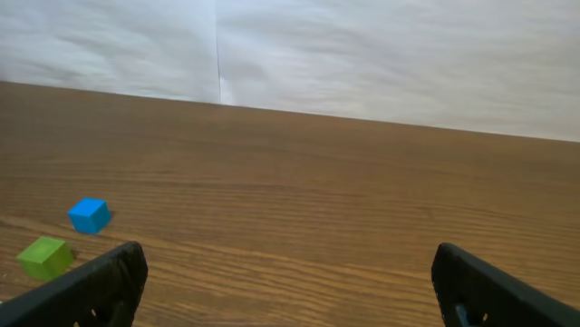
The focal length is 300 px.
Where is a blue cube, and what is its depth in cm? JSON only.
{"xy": [89, 215], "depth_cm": 31.3}
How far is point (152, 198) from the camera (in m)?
0.378
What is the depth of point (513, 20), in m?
0.487
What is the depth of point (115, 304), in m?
0.087
